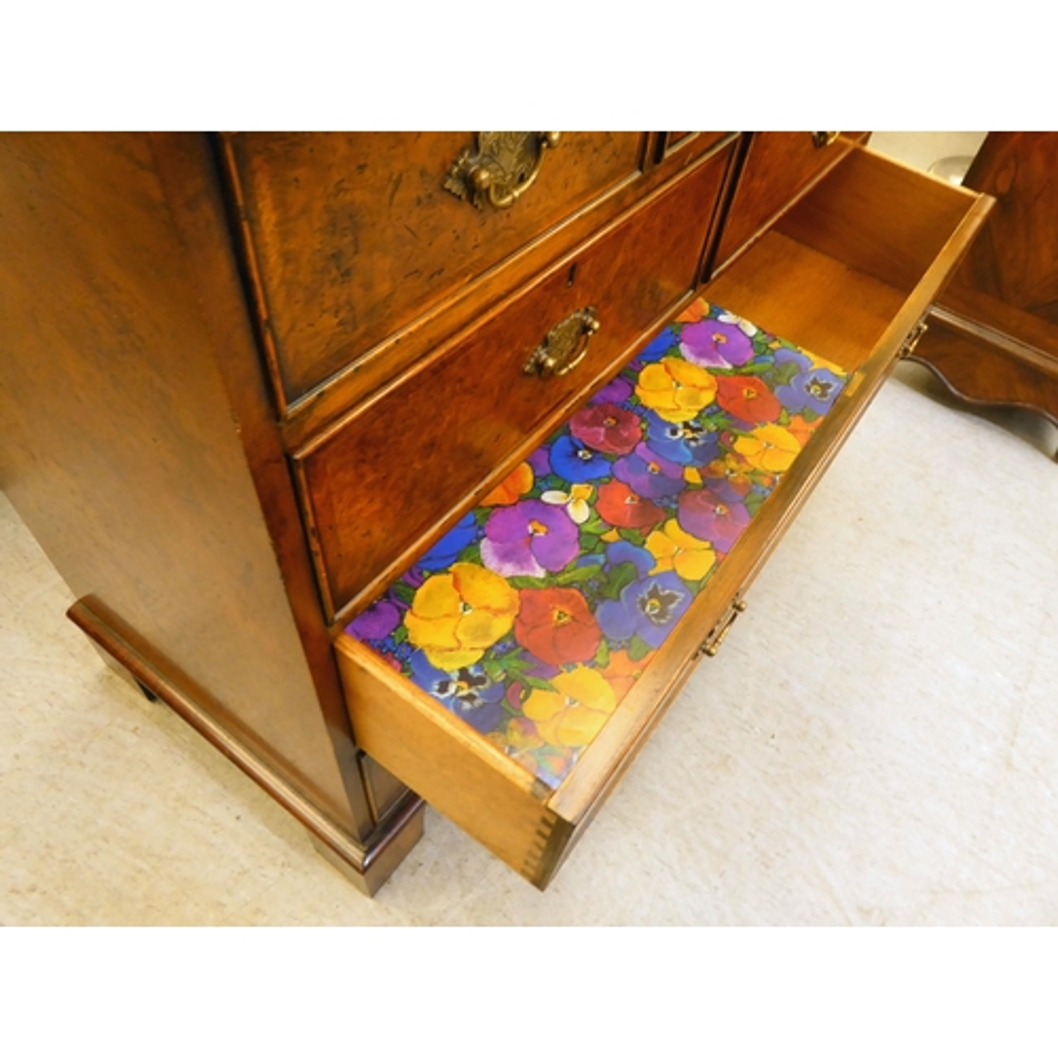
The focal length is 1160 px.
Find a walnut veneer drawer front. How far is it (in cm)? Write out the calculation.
Position in the image: (496, 392)
Endpoints: (318, 549), (728, 151)
Apparent size = sqrt((728 - 318)**2 + (549 - 151)**2) = 571 px
Actual size ~ 44.9 cm
Depth = focal length * actual size / apparent size = 1160 * 44.9 / 571 = 91.2 cm
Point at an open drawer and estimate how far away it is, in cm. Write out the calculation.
Position in the image: (642, 523)
Endpoints: (420, 790), (927, 180)
Apparent size = sqrt((927 - 420)**2 + (790 - 180)**2) = 793 px
Actual size ~ 70.7 cm
Depth = focal length * actual size / apparent size = 1160 * 70.7 / 793 = 103.4 cm
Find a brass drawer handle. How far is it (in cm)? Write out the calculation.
Position in the image: (500, 168)
Endpoints: (451, 191), (559, 136)
Apparent size = sqrt((559 - 451)**2 + (191 - 136)**2) = 121 px
Actual size ~ 8.1 cm
Depth = focal length * actual size / apparent size = 1160 * 8.1 / 121 = 77.7 cm
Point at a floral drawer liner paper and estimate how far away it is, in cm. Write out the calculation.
Position in the image: (602, 538)
Endpoints: (445, 707), (783, 343)
Apparent size = sqrt((783 - 445)**2 + (707 - 343)**2) = 497 px
Actual size ~ 44.1 cm
Depth = focal length * actual size / apparent size = 1160 * 44.1 / 497 = 102.9 cm
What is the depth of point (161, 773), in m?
1.37
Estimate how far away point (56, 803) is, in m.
1.34
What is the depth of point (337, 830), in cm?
119.0
